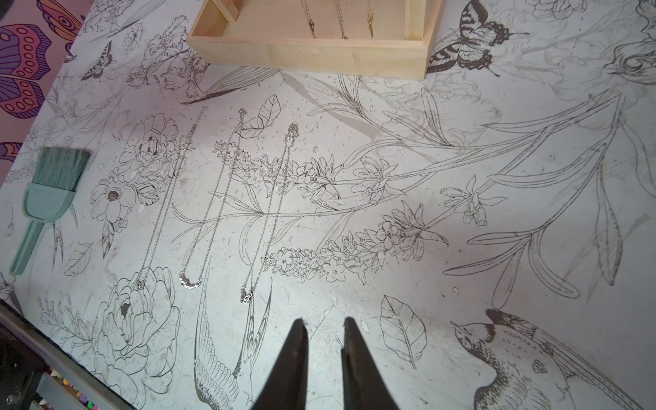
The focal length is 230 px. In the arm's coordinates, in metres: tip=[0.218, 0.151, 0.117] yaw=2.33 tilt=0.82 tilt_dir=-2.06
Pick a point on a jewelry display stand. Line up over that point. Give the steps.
Jewelry display stand: at (260, 22)
Where the gripper would land: (365, 306)
Gap right in the image ≈ -0.125 m
Gap up in the image ≈ 0.336 m
Image right, in the arm's axes = (cos(yaw), sin(yaw)) = (cos(2.33), sin(2.33)) = (-0.688, 0.725)
Image up, in the arm's axes = (-sin(yaw), cos(yaw)) = (-0.725, -0.688)
Move = gap right · image right + gap up · image up = -0.125 · (-0.688, 0.725) + 0.336 · (-0.725, -0.688) = (-0.158, -0.322) m
New position = tip + move = (0.218, 0.151) + (-0.158, -0.322) = (0.060, -0.171) m
Distance to move = √((-0.158)² + (-0.322)²) = 0.359 m
Lined up already (within 0.02 m)? 0.359 ≥ 0.02, so no
